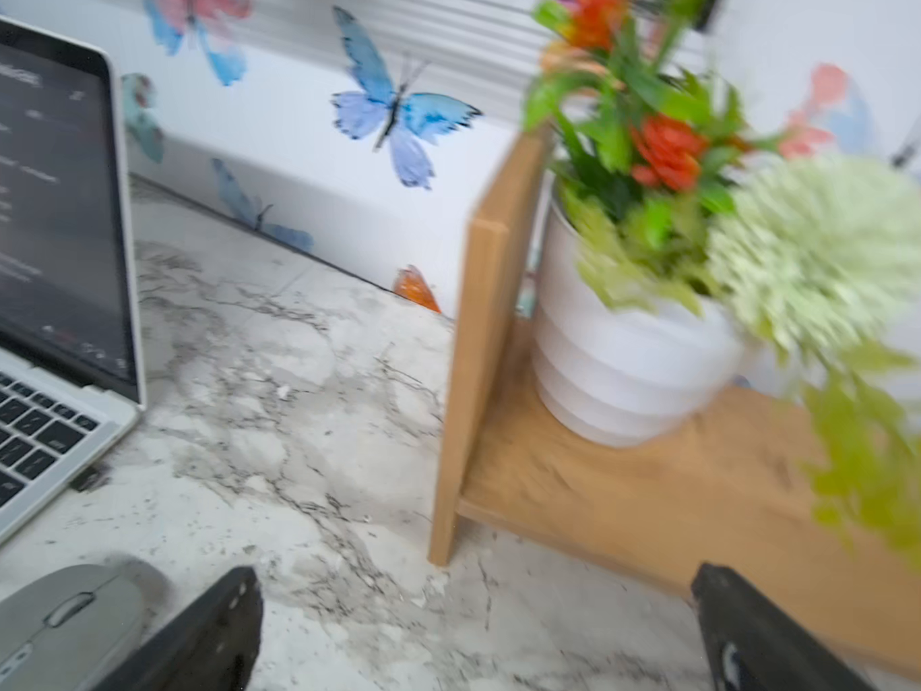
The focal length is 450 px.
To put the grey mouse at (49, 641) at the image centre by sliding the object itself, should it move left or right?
right
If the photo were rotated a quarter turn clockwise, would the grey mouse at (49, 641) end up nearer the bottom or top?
top
